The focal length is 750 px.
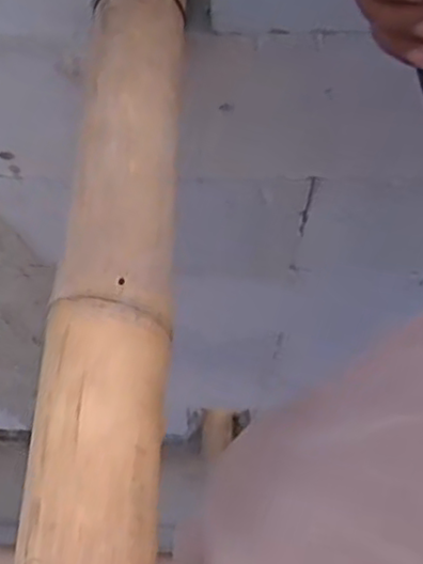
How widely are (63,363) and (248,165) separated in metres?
0.401

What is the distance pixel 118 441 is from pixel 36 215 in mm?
500

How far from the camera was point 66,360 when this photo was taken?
14.40 inches

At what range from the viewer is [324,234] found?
33.61 inches

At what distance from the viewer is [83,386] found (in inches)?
14.10

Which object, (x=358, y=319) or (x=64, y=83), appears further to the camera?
(x=358, y=319)

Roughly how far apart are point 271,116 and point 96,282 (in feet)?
1.062

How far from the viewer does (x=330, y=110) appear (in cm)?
64.6

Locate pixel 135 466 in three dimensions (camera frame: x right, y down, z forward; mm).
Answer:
(-36, 85, 356)

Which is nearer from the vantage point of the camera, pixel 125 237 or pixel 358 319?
pixel 125 237

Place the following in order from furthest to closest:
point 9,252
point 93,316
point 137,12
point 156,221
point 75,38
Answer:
point 9,252, point 75,38, point 137,12, point 156,221, point 93,316

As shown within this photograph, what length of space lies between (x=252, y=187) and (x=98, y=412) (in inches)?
17.39

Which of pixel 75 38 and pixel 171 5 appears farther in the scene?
pixel 75 38

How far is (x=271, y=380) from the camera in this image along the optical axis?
1317mm

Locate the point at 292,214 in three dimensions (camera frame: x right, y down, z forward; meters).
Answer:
(0.085, -0.074, 0.812)

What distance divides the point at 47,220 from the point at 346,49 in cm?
39.6

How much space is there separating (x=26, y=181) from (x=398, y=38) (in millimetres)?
481

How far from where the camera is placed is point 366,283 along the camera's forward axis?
38.33 inches

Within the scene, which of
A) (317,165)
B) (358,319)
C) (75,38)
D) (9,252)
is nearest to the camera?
(75,38)

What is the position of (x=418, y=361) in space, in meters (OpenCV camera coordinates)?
(0.086, 0.032, 0.334)

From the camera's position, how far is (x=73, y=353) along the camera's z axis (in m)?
0.367

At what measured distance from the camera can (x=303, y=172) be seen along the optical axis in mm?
738

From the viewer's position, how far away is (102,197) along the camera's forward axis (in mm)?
410
